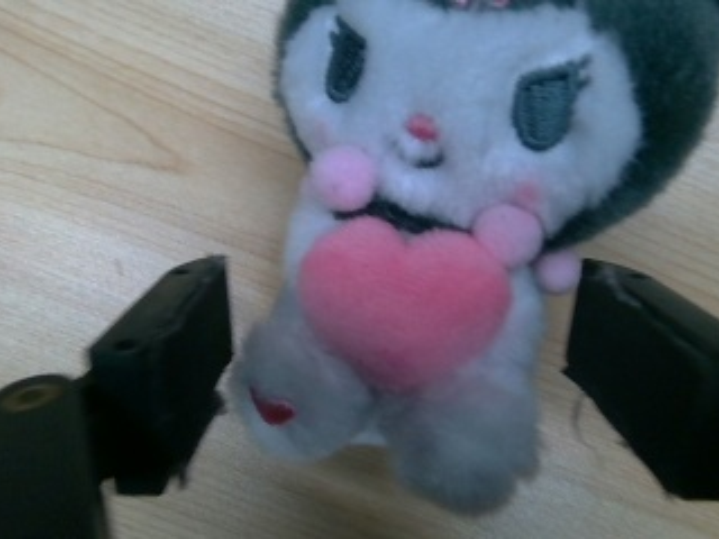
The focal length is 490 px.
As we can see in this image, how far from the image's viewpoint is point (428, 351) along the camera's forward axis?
0.202ft

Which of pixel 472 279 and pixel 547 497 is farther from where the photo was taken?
pixel 547 497

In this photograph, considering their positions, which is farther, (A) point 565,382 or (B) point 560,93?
(A) point 565,382

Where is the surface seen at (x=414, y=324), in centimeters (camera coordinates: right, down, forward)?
(0.7, 0.7, 6.4)

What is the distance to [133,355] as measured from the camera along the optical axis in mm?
62

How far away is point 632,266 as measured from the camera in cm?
11.9

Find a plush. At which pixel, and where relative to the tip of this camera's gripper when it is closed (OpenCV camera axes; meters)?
(412, 279), offset (-0.002, -0.005, -0.046)

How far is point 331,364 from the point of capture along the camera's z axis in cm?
6.6

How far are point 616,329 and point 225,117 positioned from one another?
95 millimetres

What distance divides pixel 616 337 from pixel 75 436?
0.256 feet

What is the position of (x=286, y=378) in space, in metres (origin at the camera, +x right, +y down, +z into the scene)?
(-0.010, 0.015, 0.069)

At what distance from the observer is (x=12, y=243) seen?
0.120m

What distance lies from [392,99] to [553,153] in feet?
0.085

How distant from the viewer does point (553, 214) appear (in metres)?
0.065

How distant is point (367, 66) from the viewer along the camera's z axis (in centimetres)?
6.9

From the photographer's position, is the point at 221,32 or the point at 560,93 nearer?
the point at 560,93

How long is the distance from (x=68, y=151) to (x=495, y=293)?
0.109 meters

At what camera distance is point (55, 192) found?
11.9 cm
